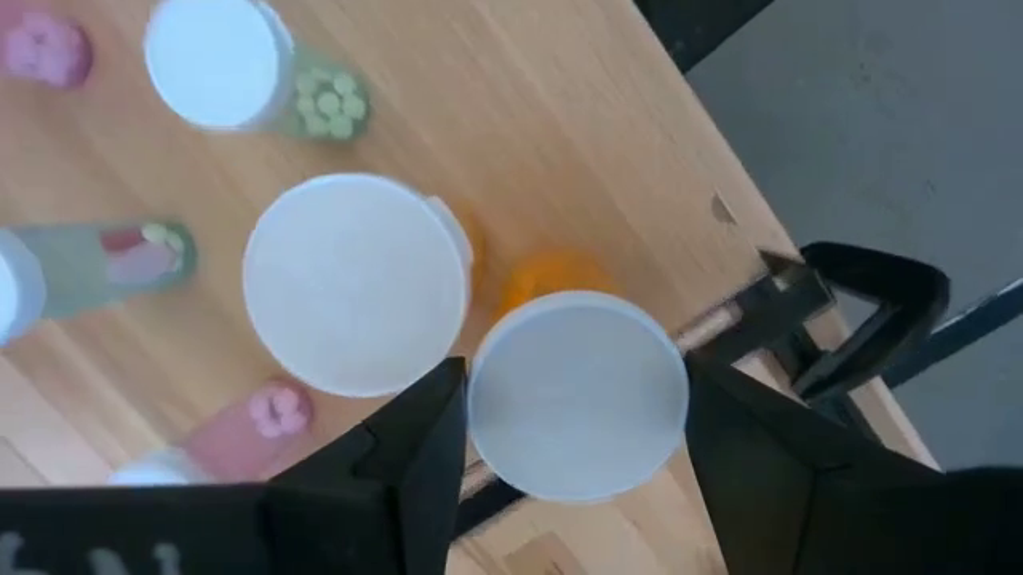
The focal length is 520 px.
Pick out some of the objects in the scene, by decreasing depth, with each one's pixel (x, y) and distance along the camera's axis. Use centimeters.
1. pink bottle: [248, 440]; 34.4 cm
2. pink flower-shaped object: [277, 411]; 33.8 cm
3. pink flower-shaped object: [43, 47]; 29.4 cm

